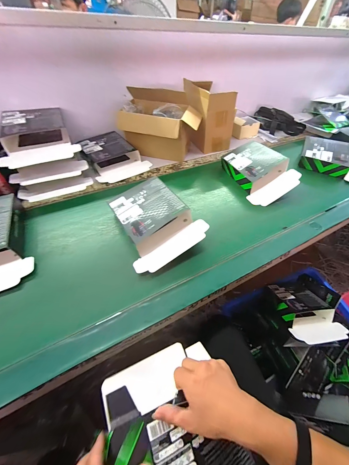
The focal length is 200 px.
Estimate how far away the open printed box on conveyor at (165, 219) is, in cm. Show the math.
Edge pixels: (135, 272), (207, 223)
Physical size ≈ 23.3 cm
Size in pixels = √((207 - 135)² + (272 - 223)²) = 87 px
Depth = focal length · physical size / size in pixels = 200 · 23.3 / 87 = 53.6 cm
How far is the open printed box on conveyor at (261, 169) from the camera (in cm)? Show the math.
Edge pixels: (242, 145), (281, 197)
Physical size ≈ 23.4 cm
Size in pixels = √((281 - 242)² + (197 - 145)²) = 65 px
Depth = focal length · physical size / size in pixels = 200 · 23.4 / 65 = 72.0 cm
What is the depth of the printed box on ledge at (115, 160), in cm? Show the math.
Edge pixels: (96, 180), (148, 161)
Physical size ≈ 20.9 cm
Size in pixels = √((148 - 96)² + (180 - 161)²) = 55 px
Depth = focal length · physical size / size in pixels = 200 · 20.9 / 55 = 76.0 cm
